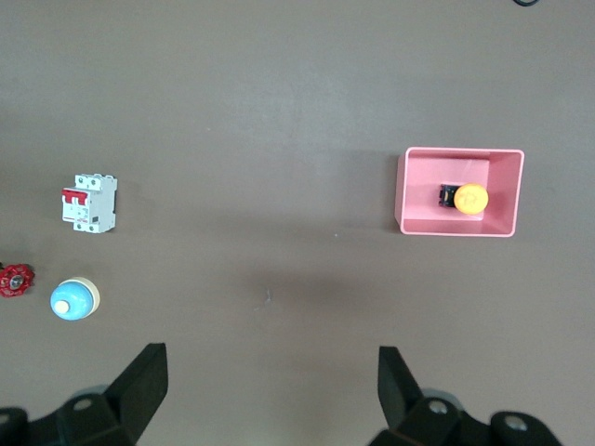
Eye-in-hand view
What's the along-axis gap between the gripper tips and the pink bin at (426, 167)? Report lengths in mm. Return JSON.
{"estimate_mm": 358}
What's the along-axis gap between the gripper tips and the yellow button? Report lengths in mm. Return JSON.
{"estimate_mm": 276}
What is the lateral distance, with direction, from the gripper tips to the pink bin? Report lengths in mm. Return JSON. Use signs: + is right.
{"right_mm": 193}
so is the yellow button left of the tool tip or what
Return JSON.
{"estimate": false}
How far do you have to raise or lower the gripper, in its own frame, to point straight at the pink bin? Report lengths in mm. Return JSON. Use signs: + is down.
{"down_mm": -99}
In the wrist-mounted camera's frame, is an up or a down shift needed to point at the yellow button? Return JSON.
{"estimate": "up"}
